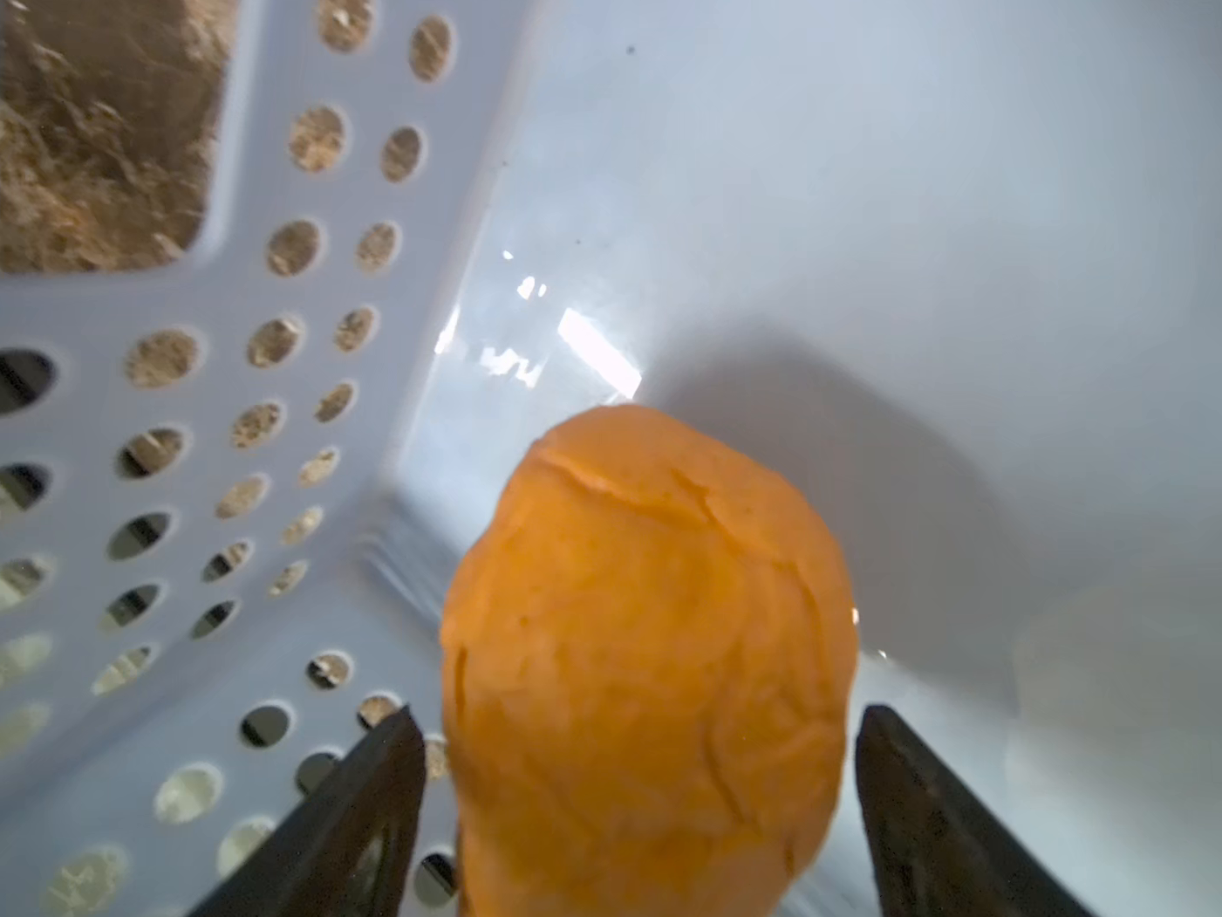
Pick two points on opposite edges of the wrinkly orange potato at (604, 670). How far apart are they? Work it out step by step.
Physical span ≈ 5.6 cm
Endpoints: (443, 670), (854, 670)
Span in pixels = 854 - 443 = 411 px
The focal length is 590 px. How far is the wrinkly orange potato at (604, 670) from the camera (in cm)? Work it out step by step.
Distance from the camera = focal length × physical span / span in pixels = 590 × 5.6 / 411 = 8.0 cm
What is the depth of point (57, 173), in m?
0.157
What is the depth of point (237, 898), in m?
0.061
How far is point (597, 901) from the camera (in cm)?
7.4
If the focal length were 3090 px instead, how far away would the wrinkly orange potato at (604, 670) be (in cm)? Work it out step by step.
Distance from the camera = focal length × physical span / span in pixels = 3090 × 5.6 / 411 = 42.1 cm
